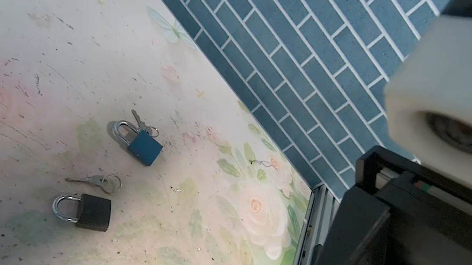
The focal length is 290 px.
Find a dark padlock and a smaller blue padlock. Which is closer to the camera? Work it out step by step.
Dark padlock: at (93, 206), depth ≈ 29.1 cm
Smaller blue padlock: at (142, 147), depth ≈ 37.3 cm
Compare the depths: 29.1 < 37.3
Closer to the camera: dark padlock
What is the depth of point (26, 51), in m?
0.335
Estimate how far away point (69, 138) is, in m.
0.321
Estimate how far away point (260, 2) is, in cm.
63.0
